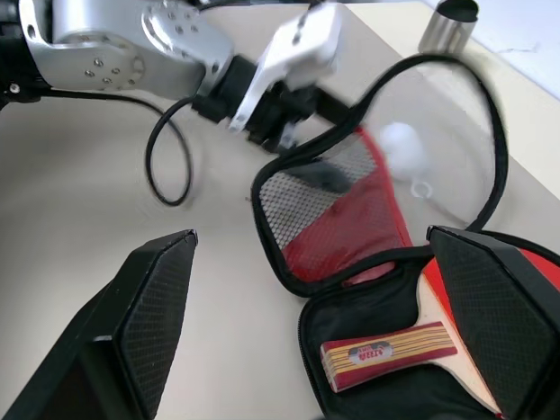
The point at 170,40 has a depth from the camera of 235mm.
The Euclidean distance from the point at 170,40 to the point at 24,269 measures 216mm.
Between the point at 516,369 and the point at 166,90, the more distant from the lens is the point at 166,90.
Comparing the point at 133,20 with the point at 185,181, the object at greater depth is the point at 185,181.
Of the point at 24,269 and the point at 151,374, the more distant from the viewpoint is the point at 24,269.
